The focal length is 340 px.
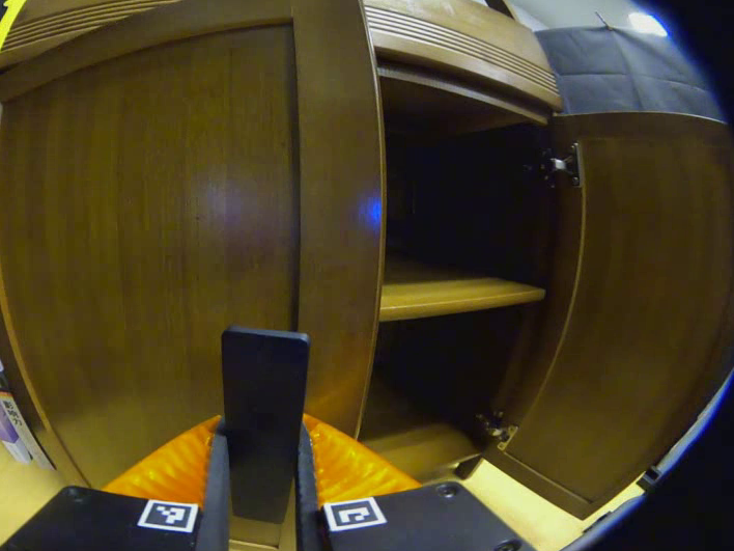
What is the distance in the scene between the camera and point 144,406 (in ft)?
0.53

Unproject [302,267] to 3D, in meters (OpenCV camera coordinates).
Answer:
(-0.029, -0.004, 0.148)

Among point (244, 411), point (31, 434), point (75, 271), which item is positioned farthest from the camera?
point (31, 434)

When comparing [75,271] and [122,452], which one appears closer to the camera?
[75,271]

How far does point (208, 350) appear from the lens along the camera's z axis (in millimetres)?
155

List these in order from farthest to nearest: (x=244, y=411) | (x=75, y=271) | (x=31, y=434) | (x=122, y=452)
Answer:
1. (x=31, y=434)
2. (x=122, y=452)
3. (x=75, y=271)
4. (x=244, y=411)

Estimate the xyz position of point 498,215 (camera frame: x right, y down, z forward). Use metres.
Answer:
(0.181, -0.085, 0.416)

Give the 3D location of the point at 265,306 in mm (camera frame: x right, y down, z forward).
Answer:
(-48, 17, 153)

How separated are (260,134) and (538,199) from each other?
332 mm

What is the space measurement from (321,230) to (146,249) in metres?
0.09

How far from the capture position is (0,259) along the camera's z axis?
0.12 meters

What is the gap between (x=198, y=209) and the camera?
137mm

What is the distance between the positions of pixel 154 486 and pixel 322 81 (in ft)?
0.63

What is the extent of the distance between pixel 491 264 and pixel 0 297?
52.8 cm

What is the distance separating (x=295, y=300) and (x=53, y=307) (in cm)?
16.1

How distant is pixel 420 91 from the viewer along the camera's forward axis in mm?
269

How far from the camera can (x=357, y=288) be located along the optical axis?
6.09 inches

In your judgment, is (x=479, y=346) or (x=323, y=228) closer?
(x=323, y=228)

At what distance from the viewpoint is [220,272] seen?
0.479ft

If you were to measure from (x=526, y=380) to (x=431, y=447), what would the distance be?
0.19m

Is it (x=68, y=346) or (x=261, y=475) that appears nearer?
(x=261, y=475)

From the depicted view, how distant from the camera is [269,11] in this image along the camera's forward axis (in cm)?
11.3

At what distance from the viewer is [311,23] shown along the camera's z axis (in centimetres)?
11.8
